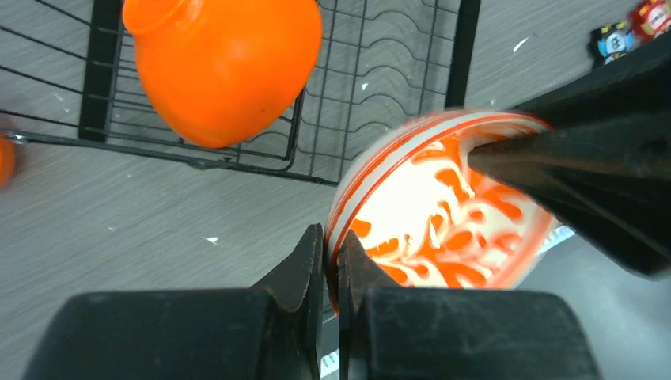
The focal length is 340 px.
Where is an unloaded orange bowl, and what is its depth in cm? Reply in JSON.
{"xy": [227, 51], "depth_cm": 15.6}
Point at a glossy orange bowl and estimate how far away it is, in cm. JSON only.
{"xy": [453, 231], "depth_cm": 18.7}
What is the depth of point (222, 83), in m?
0.161
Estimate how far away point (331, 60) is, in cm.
42.4
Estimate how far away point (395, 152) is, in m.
0.125
